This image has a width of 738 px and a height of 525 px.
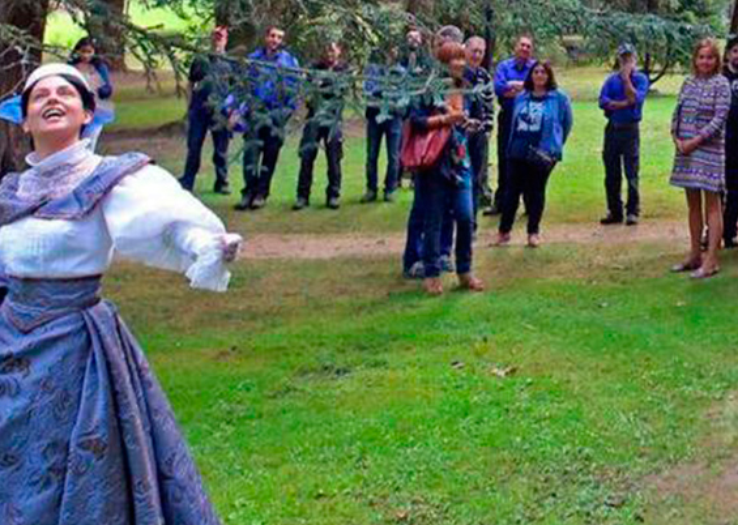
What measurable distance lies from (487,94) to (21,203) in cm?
549

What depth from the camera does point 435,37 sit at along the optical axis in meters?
9.51

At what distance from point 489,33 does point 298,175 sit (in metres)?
4.96

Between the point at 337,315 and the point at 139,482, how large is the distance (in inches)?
227

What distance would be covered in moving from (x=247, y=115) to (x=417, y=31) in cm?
165

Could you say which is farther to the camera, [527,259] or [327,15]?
[527,259]

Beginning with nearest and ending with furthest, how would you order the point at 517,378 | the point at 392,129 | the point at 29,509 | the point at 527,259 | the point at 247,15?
the point at 29,509 < the point at 517,378 < the point at 247,15 < the point at 527,259 < the point at 392,129

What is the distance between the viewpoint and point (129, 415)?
4573 millimetres

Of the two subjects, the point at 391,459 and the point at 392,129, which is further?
the point at 392,129

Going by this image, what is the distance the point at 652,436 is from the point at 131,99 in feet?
80.7

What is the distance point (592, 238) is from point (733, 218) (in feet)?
4.88

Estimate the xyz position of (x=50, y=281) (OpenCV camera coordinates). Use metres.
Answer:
(-1.04, 0.06, 4.63)

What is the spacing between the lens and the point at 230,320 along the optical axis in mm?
10507

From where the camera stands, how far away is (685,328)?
930 cm

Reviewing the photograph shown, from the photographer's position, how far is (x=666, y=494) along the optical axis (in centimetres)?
622

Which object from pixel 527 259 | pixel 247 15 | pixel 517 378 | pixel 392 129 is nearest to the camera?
pixel 517 378

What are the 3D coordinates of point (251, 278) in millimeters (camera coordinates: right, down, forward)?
(-991, 137, 11905)

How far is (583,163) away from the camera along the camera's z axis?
742 inches

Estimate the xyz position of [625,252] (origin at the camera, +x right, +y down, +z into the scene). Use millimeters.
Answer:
(2241, -86, 12233)

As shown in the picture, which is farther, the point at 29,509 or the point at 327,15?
the point at 327,15

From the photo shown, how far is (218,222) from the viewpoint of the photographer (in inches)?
180

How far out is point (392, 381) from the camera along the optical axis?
8209 mm

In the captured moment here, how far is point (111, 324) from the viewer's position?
4.67 m
